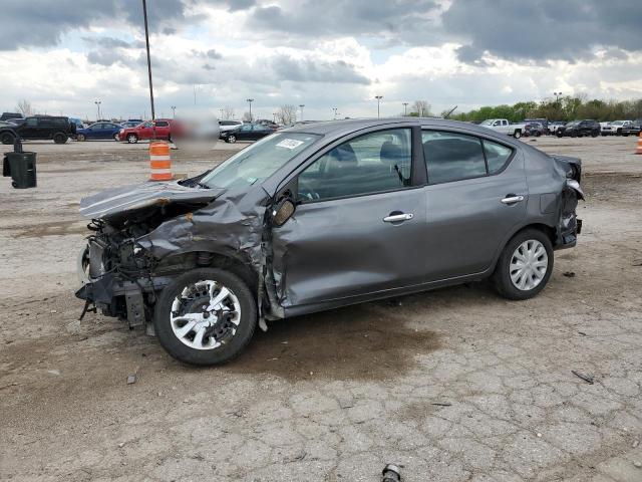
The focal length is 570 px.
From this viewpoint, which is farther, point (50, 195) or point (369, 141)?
point (50, 195)

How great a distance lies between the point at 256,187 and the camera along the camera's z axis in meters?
4.19

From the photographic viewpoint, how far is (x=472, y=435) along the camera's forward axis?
3.20 meters

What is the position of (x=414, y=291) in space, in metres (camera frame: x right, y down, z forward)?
(0.78, 0.42, 4.73)

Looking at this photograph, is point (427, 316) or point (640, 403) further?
point (427, 316)

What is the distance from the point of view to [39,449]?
10.3ft

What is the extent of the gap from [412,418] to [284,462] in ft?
2.78

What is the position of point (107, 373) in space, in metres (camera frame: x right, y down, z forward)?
(-1.50, 0.93, 4.02)

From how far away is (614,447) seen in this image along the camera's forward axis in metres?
3.08

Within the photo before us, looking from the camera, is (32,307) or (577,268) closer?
(32,307)

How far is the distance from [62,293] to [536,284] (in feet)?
15.1

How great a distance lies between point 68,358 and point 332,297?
202 centimetres

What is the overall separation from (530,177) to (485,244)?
0.83 meters

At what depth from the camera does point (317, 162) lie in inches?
171

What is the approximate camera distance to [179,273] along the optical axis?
4.02 meters

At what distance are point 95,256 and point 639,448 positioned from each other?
3718 millimetres

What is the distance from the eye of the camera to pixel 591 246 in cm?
755

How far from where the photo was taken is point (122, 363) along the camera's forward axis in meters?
4.17

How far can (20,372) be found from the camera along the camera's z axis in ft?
13.2

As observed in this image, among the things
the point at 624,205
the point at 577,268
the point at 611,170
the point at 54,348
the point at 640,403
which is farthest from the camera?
the point at 611,170

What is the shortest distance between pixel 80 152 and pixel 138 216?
27.4 metres

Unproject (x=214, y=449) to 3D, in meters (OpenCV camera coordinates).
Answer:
(-0.58, 1.13, 3.11)

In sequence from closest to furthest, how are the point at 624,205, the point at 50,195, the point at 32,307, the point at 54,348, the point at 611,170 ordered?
the point at 54,348
the point at 32,307
the point at 624,205
the point at 50,195
the point at 611,170
